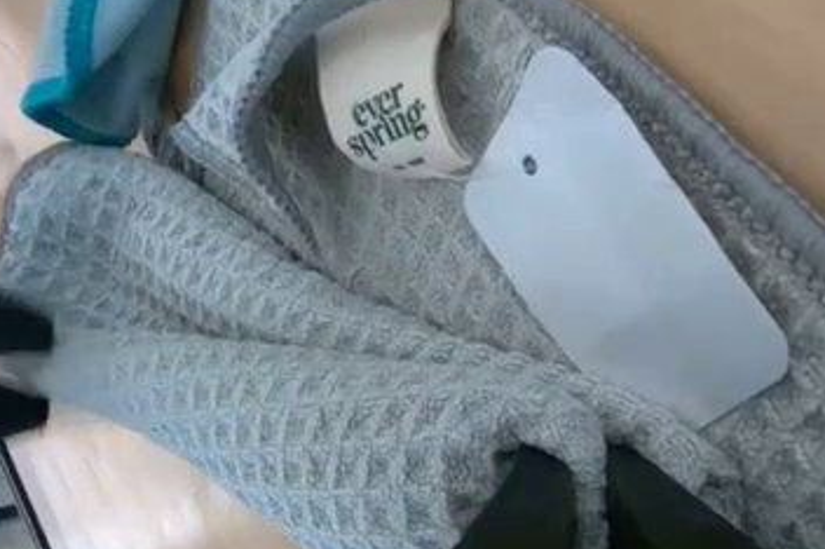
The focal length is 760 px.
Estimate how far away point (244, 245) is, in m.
0.164
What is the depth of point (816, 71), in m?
0.084
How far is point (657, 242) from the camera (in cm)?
10.1
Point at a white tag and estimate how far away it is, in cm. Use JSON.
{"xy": [648, 308], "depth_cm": 10.5}
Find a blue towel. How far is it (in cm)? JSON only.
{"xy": [80, 62], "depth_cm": 18.8}
